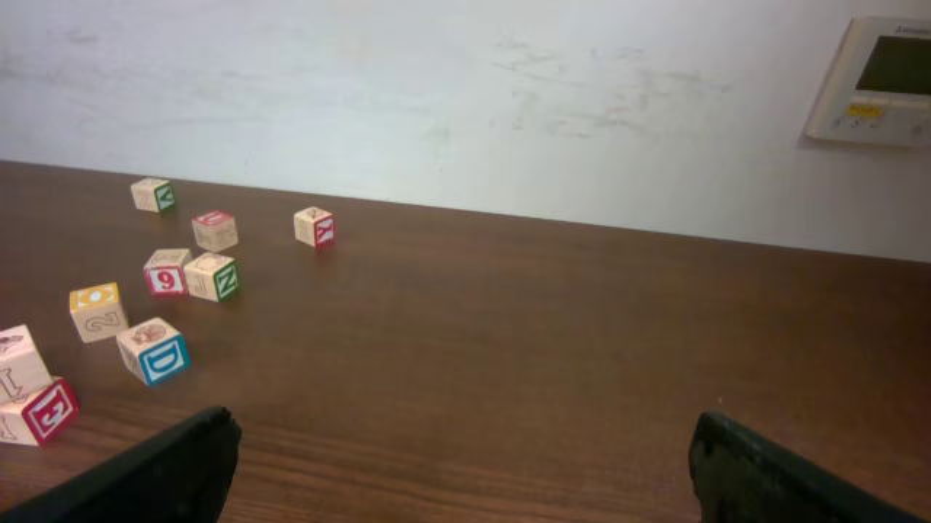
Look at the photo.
In this photo, would you say the red-faced block located at (x=40, y=413) is down or up from the pale block located at (x=98, y=313)?
1. up
2. down
Answer: 2
What lateral direction should the gripper take to retreat from the pale block located at (x=98, y=313)?
1. left
2. right
Answer: 2
Would you say the red-faced block located at (x=40, y=413) sits to the left of the claw?
1. Yes
2. No
Answer: 1
